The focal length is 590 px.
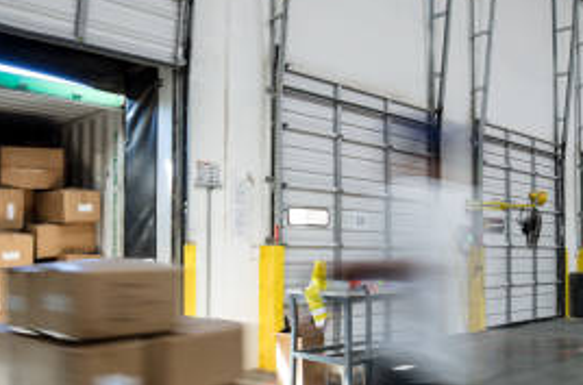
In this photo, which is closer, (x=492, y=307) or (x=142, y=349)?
(x=142, y=349)

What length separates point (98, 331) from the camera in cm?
262

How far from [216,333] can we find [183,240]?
2.18m

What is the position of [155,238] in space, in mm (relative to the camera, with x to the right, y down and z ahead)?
(-1189, 411, 5114)

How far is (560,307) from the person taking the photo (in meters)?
10.6

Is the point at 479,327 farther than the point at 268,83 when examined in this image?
Yes

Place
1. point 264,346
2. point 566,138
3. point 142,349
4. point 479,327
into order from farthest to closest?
point 566,138 → point 479,327 → point 264,346 → point 142,349

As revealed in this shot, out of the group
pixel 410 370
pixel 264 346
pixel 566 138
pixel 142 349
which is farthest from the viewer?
pixel 566 138

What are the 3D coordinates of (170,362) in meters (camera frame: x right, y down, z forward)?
(-0.59, 0.83, 2.80)

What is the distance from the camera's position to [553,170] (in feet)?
35.2

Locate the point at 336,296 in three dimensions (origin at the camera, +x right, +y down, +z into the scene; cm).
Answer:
(32, 77, 425)

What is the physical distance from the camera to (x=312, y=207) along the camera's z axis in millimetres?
6499

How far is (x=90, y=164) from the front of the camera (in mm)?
5826

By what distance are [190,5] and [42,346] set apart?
3.55 meters

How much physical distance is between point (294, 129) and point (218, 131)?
108 cm

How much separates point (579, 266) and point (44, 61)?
32.2ft

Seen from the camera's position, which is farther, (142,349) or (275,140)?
(275,140)

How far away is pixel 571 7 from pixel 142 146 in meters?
9.34

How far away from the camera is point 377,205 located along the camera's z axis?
24.2 ft

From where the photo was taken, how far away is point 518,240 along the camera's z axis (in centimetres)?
987

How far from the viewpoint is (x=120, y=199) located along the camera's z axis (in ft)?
17.3

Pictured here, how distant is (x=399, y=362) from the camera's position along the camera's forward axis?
7.68 ft

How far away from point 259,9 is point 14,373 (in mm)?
4327
